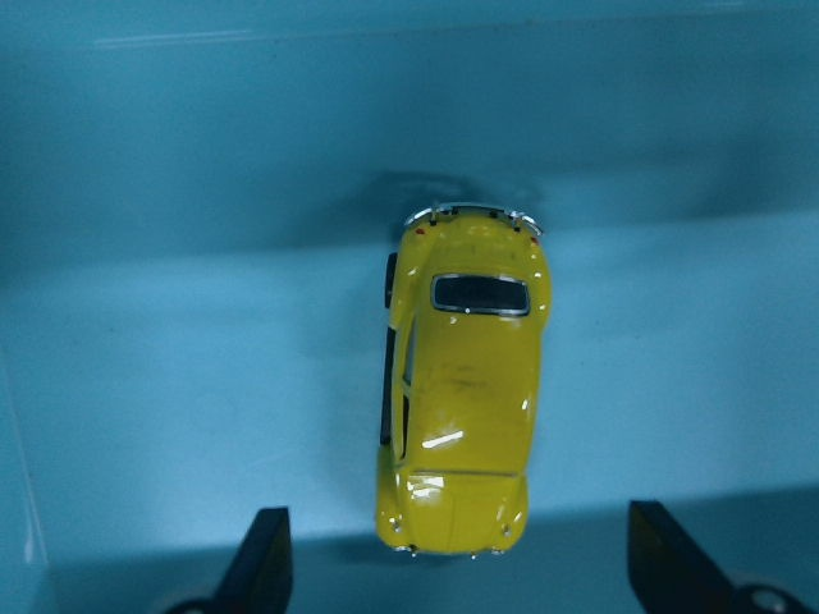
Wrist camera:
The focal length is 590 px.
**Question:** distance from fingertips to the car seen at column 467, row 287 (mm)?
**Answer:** approx. 65 millimeters

